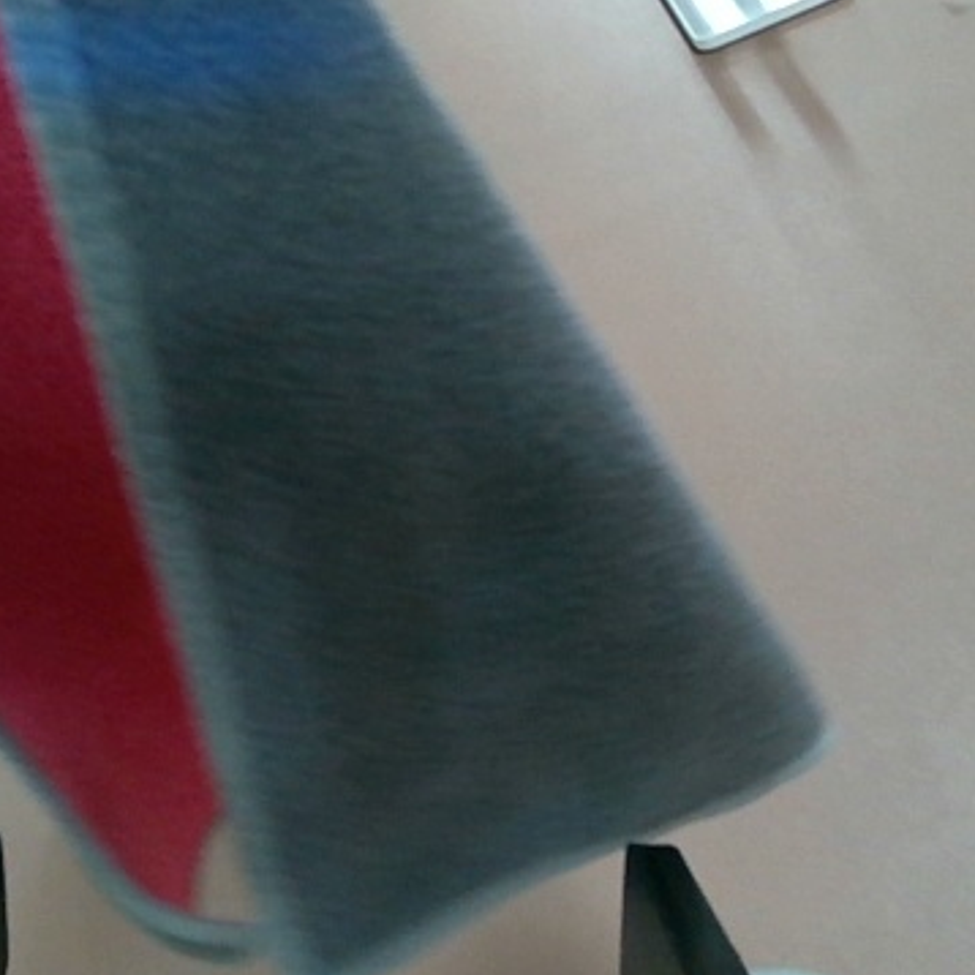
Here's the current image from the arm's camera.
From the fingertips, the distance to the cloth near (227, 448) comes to 0.079 m.
